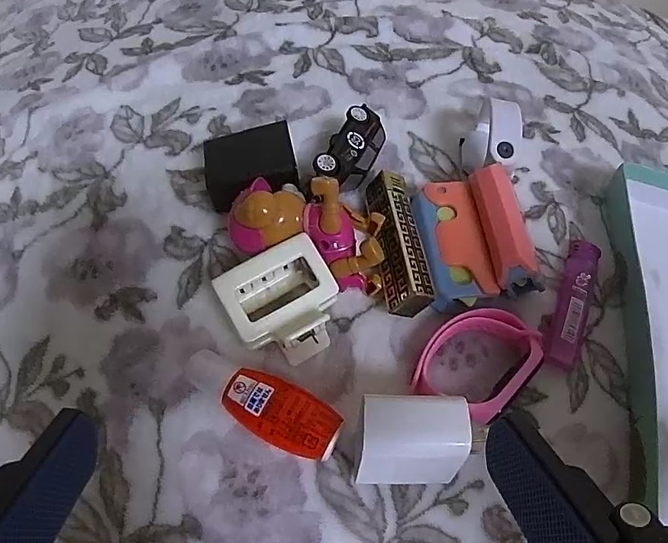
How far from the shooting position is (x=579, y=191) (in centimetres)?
27.7

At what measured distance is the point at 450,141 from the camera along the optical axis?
0.961 feet

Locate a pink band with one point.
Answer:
[479, 364]

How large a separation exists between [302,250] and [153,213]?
105mm

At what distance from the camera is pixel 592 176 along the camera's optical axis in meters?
0.284

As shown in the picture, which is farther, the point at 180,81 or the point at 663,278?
the point at 180,81

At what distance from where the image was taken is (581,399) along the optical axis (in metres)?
0.210

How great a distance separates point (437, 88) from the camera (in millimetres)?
320

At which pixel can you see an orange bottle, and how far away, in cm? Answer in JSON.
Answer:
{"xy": [280, 410], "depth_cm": 18.9}

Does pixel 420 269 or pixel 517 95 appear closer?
pixel 420 269

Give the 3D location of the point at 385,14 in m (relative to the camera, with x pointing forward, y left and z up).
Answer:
(0.367, -0.049, 0.223)

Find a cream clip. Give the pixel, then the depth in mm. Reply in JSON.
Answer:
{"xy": [276, 289], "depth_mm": 215}

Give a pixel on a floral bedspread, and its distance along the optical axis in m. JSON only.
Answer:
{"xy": [51, 196], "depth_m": 0.268}

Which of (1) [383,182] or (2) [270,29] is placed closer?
(1) [383,182]

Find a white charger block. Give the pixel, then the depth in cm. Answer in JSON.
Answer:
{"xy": [414, 438], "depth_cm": 16.4}

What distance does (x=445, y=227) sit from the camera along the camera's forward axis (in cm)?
23.7

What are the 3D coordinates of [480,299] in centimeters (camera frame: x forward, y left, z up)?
(23.5, -7.6, -1.4)

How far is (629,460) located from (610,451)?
0.045ft

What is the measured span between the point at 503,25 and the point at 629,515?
0.420 metres

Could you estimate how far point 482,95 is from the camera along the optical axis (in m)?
0.319

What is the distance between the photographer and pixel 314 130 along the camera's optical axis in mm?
296

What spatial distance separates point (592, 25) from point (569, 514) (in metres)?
0.497

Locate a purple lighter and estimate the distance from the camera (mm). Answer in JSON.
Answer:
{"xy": [574, 303], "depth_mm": 225}
